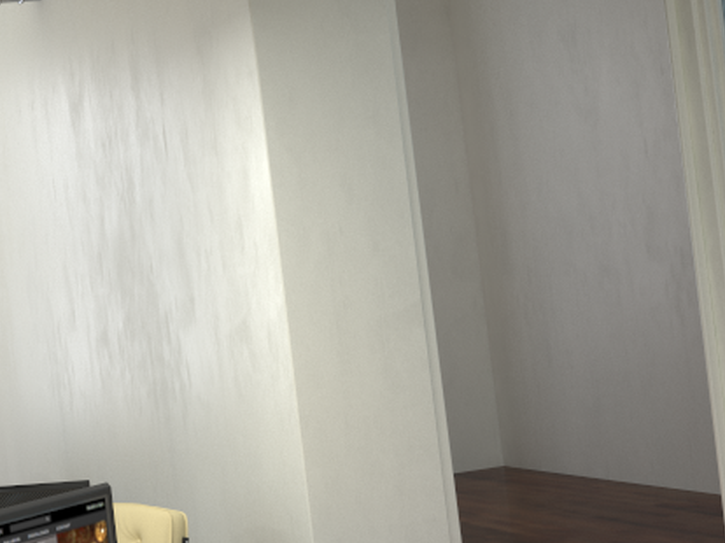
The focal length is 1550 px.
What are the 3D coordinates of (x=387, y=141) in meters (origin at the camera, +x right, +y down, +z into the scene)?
(0.08, -0.48, 5.85)

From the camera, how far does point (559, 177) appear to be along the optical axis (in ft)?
41.5

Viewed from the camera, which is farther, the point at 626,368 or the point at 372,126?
the point at 626,368

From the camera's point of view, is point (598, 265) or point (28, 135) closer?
point (28, 135)

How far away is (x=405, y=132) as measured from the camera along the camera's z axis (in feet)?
19.4

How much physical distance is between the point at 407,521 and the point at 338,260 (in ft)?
3.24

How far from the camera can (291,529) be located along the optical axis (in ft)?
19.1

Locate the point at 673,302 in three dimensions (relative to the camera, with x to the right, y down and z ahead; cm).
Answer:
(213, 22, 1154)

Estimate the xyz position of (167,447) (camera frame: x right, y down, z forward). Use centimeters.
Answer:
(-89, 81, 708)

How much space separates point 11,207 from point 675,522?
4625 mm

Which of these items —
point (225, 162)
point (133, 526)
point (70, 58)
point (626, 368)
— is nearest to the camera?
point (133, 526)

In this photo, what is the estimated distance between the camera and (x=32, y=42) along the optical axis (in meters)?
8.58

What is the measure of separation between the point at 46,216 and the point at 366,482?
11.9 ft

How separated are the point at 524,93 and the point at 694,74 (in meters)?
6.64

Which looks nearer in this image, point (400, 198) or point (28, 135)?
point (400, 198)

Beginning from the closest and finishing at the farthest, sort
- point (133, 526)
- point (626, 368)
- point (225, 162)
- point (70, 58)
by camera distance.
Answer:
point (133, 526) < point (225, 162) < point (70, 58) < point (626, 368)

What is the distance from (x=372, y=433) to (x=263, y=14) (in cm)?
157

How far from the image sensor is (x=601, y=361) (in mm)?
12410

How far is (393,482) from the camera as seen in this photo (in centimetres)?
579

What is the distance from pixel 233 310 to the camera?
6122 millimetres

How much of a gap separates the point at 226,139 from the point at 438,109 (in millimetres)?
7952

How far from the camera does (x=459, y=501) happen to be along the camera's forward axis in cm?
1201

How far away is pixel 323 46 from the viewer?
5.76m
